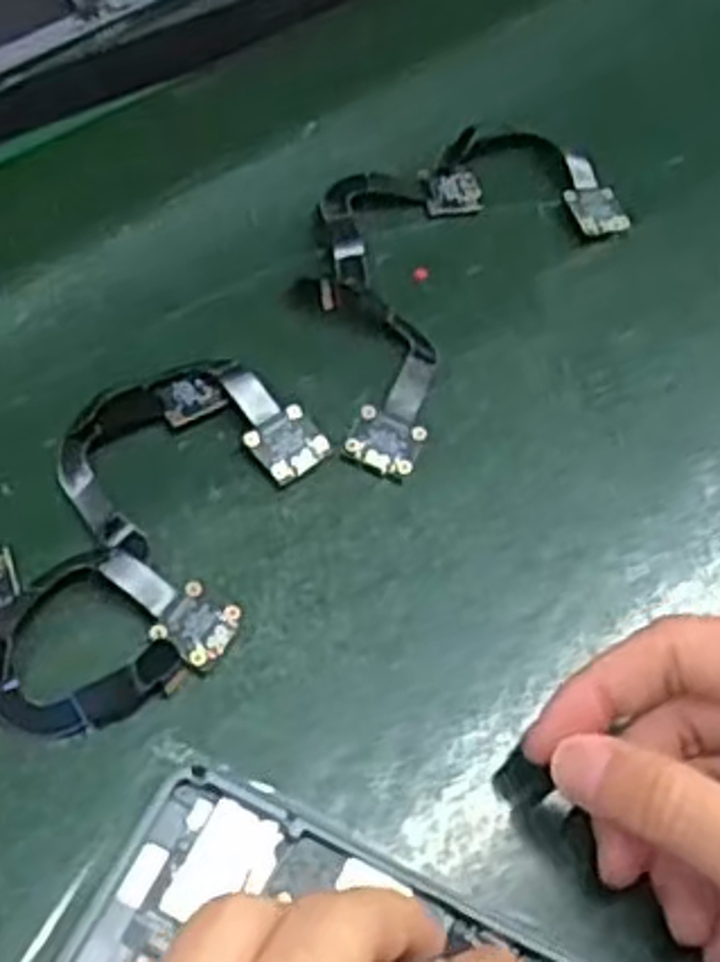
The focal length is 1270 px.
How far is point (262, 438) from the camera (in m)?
0.360
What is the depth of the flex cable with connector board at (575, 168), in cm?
44.4
